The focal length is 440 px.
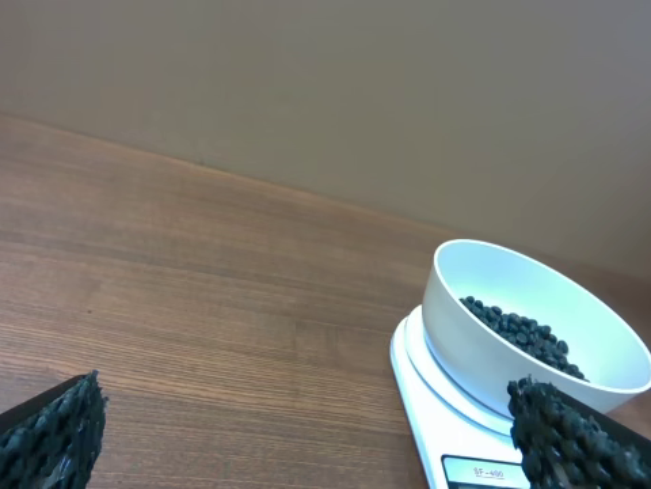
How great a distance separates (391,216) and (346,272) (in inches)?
7.84

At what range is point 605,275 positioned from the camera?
2.437 feet

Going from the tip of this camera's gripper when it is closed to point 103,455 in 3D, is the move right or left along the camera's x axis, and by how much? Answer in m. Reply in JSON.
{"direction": "left", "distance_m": 0.118}

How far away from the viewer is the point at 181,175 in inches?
21.49

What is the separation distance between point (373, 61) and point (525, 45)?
196 millimetres

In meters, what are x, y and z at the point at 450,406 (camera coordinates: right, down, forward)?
(0.089, 0.115, 0.311)

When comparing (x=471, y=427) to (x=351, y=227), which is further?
(x=351, y=227)

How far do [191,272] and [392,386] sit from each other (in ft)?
0.653

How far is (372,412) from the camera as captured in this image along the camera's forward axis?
1.058ft

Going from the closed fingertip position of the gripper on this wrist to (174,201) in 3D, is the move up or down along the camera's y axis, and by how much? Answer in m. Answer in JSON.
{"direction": "up", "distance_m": 0.082}

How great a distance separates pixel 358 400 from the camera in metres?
0.327

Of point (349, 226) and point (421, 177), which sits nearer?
point (349, 226)

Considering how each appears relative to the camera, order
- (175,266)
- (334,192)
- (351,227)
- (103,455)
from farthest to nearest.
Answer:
1. (334,192)
2. (351,227)
3. (175,266)
4. (103,455)

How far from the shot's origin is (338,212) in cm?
60.5

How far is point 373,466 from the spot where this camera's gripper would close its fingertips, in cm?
22.1

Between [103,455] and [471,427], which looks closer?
[103,455]

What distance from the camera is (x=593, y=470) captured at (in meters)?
0.074

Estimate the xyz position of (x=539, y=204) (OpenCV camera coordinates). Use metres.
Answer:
(0.331, -0.062, 0.684)

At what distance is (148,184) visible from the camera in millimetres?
503

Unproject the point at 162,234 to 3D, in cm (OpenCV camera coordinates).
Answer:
(-16.0, -1.0, 42.7)

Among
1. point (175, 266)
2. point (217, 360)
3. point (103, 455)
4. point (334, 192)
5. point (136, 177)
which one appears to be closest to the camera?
point (103, 455)

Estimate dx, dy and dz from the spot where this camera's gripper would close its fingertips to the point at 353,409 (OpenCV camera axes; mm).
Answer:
(22, 85, 223)

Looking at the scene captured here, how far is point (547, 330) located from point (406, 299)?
0.469 ft

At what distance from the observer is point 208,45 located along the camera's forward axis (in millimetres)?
523

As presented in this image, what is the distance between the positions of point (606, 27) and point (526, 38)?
105 millimetres

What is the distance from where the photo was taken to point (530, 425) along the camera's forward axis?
0.310 ft

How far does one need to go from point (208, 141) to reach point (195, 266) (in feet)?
0.789
